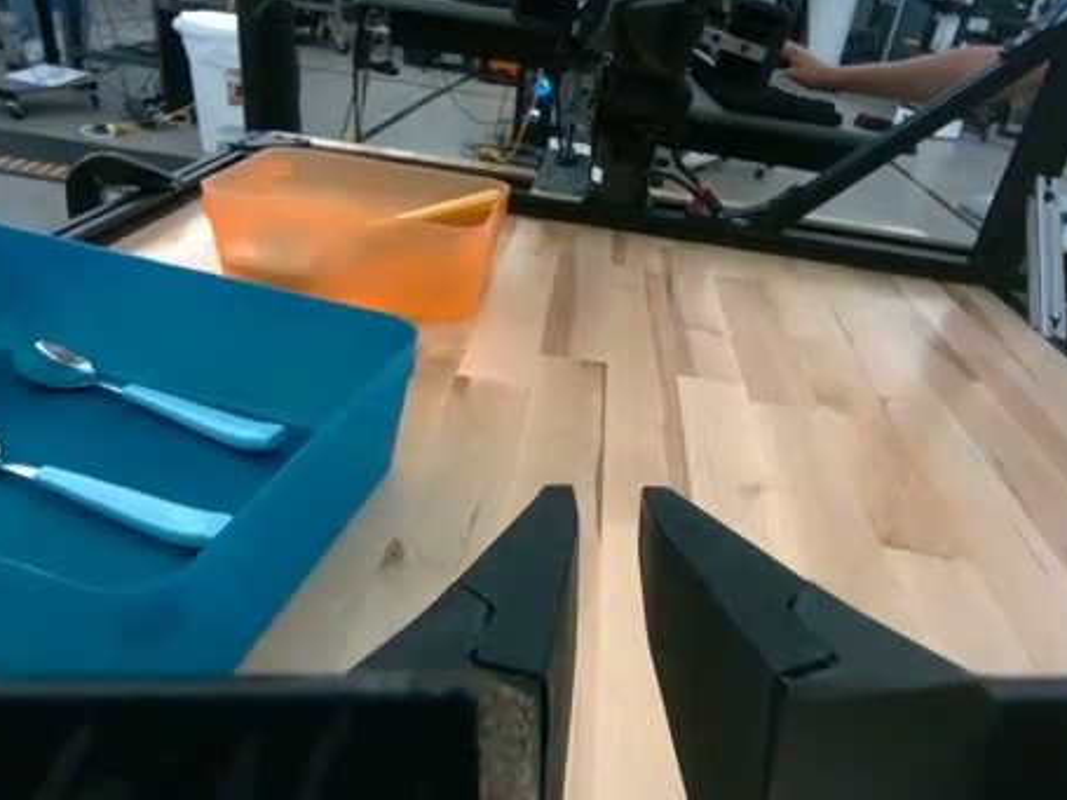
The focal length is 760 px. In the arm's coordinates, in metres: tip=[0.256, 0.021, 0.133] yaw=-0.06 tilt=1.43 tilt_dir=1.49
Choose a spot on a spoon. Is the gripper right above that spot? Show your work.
Spoon: at (52, 364)
Going straight down, the gripper lands: below the image
Offset right in the image ≈ -0.236 m
Offset up in the image ≈ 0.241 m
Image right, in the arm's axes = (cos(yaw), sin(yaw)) = (cos(-0.06), sin(-0.06)) = (0.998, -0.060)
Image up, in the arm's axes = (-sin(yaw), cos(yaw)) = (0.060, 0.998)
Move = offset right · image right + offset up · image up = -0.236 · (0.998, -0.060) + 0.241 · (0.060, 0.998) = (-0.221, 0.255) m
Target = tip + move = (0.256, 0.021) + (-0.221, 0.255) = (0.035, 0.276) m
Distance to move = √((-0.221)² + 0.255²) = 0.337 m
Lined up (within 0.02 m)? 0.337 ≥ 0.02, so no
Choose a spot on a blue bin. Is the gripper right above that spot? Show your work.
Blue bin: at (15, 587)
Going straight down, the gripper lands: below the image
Offset right in the image ≈ -0.137 m
Offset up in the image ≈ 0.060 m
Image right, in the arm's axes = (cos(yaw), sin(yaw)) = (cos(-0.06), sin(-0.06)) = (0.998, -0.060)
Image up, in the arm's axes = (-sin(yaw), cos(yaw)) = (0.060, 0.998)
Move = offset right · image right + offset up · image up = -0.137 · (0.998, -0.060) + 0.060 · (0.060, 0.998) = (-0.133, 0.068) m
Target = tip + move = (0.256, 0.021) + (-0.133, 0.068) = (0.123, 0.089) m
Distance to move = √((-0.133)² + 0.068²) = 0.149 m
Lined up (within 0.02 m)? 0.149 ≥ 0.02, so no
